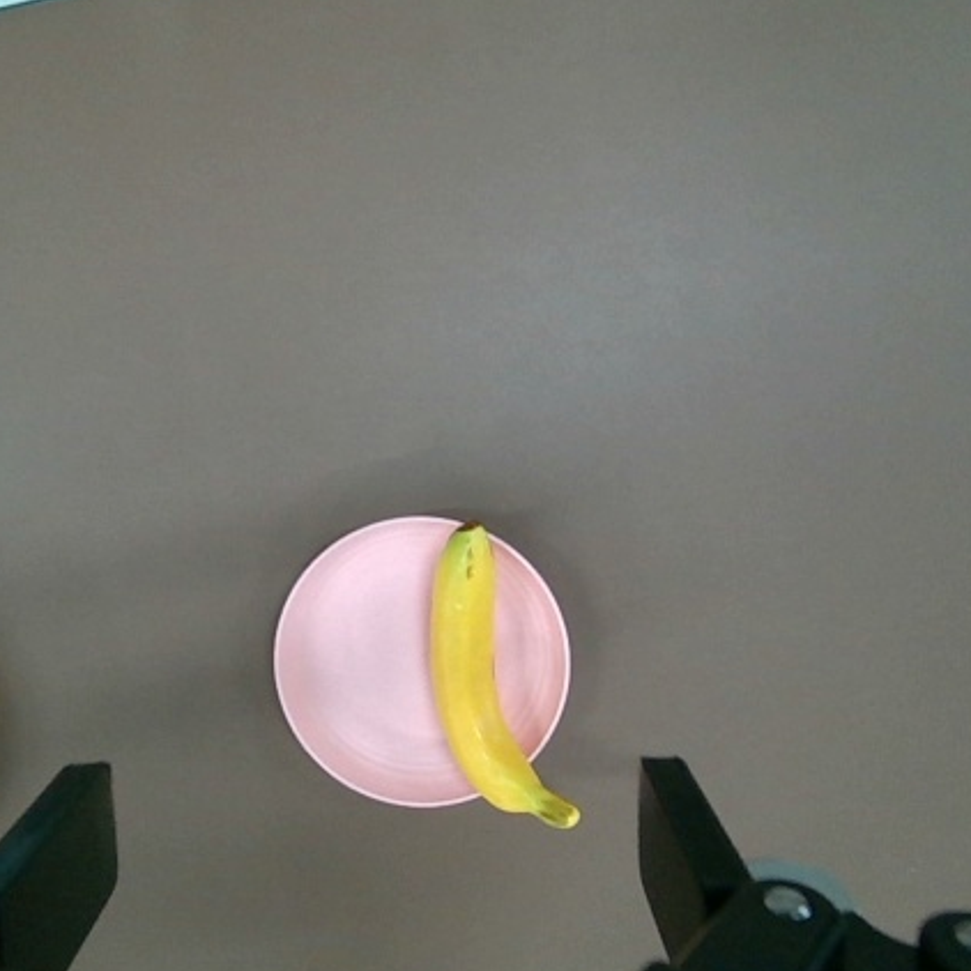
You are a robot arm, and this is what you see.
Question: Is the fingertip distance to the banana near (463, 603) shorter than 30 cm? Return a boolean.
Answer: false

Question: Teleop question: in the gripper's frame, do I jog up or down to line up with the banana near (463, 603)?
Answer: down

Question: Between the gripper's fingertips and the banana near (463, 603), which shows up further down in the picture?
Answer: the gripper's fingertips

